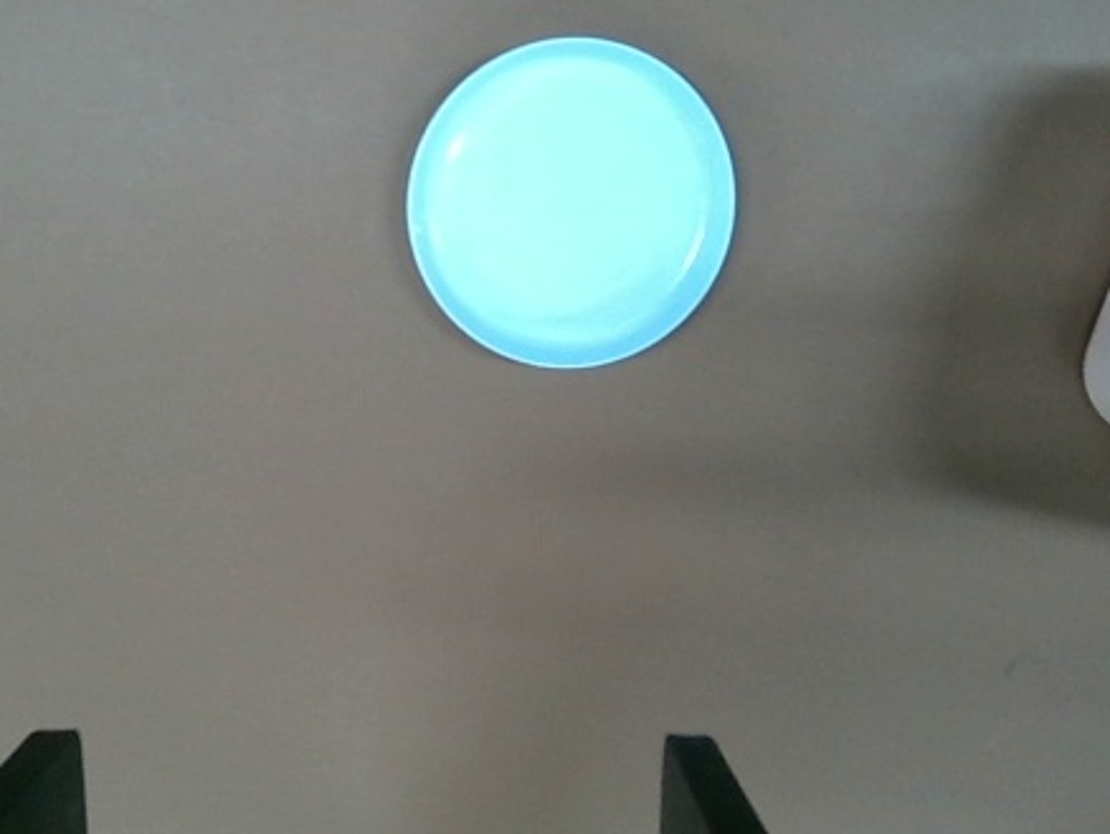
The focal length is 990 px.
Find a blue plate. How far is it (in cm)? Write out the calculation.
Position in the image: (574, 173)
Opposite edges: (571, 39), (571, 366)
Size in the image = 366 - 39 = 327 px
Real size ≈ 18.5 cm
Distance = focal length × real size / size in the image = 990 × 18.5 / 327 = 56.0 cm
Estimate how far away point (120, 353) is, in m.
0.62
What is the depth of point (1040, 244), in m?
0.57
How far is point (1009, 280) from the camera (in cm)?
57.4
